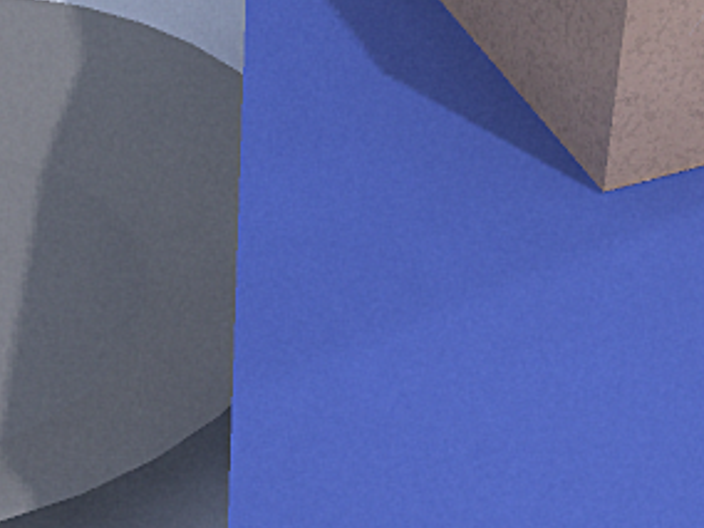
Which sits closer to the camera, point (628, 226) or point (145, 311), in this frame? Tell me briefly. Point (628, 226) is the nearer one.
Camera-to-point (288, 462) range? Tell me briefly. Its depth is about 281 mm.
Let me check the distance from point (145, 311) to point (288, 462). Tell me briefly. roughly 149 mm
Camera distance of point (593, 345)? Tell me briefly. The camera is 300 mm from point (593, 345).
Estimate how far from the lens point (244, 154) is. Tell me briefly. Roughly 334 mm.
